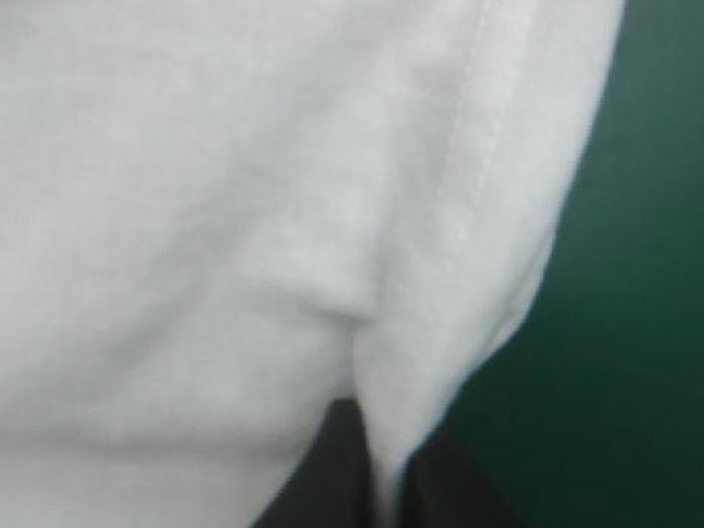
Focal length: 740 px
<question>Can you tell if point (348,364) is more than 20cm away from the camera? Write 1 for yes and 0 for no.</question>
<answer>0</answer>
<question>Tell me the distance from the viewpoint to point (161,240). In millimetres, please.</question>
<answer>101mm</answer>
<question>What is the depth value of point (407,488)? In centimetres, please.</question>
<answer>9.5cm</answer>
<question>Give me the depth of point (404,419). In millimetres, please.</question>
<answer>95mm</answer>
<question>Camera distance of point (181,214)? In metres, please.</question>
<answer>0.100m</answer>
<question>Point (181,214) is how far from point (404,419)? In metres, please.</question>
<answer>0.040m</answer>
